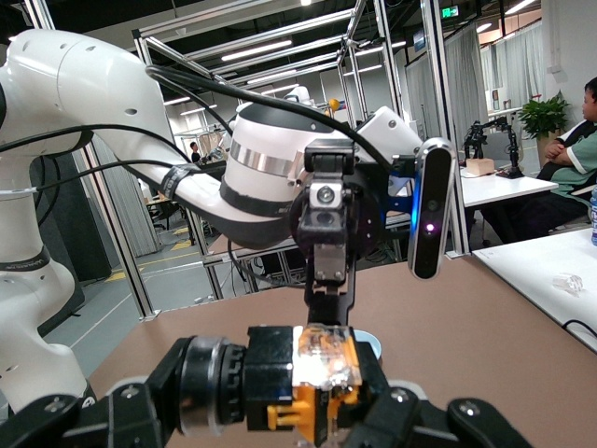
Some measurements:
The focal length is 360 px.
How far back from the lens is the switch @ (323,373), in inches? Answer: about 4.7 in
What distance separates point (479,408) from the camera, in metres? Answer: about 0.101 m
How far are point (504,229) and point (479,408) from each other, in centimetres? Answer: about 233.2 cm
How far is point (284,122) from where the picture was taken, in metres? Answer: about 0.306 m
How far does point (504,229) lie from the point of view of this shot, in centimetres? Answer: about 212.7 cm
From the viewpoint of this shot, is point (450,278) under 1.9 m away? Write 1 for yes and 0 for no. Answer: 1
